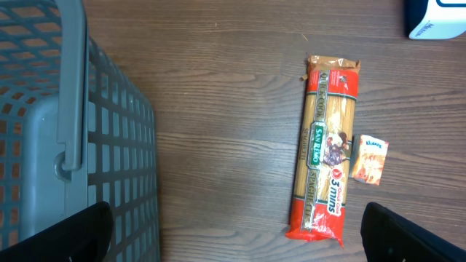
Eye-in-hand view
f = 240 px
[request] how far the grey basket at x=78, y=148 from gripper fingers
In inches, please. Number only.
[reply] 5.2
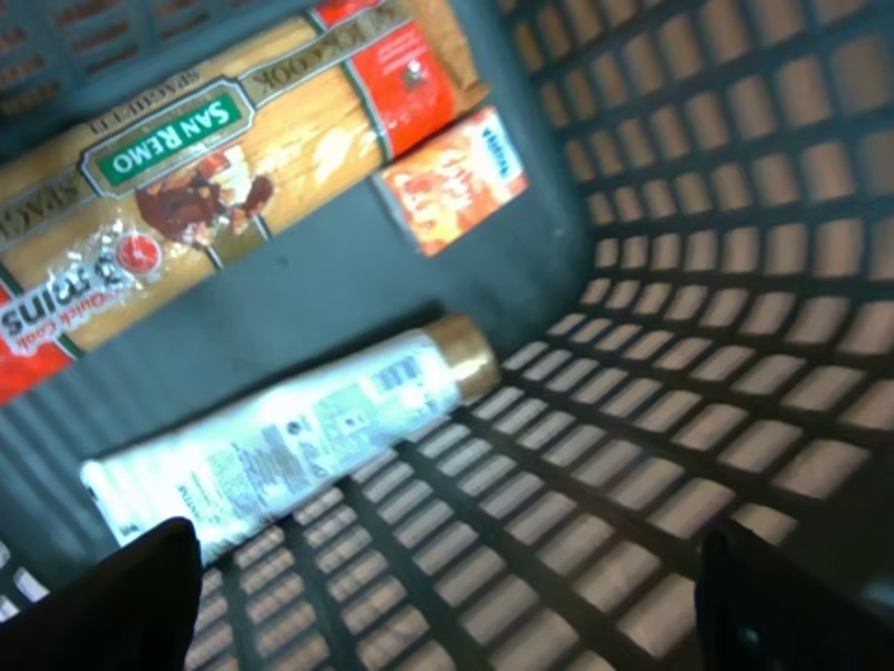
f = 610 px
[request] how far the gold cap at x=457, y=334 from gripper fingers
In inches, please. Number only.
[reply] 9.3
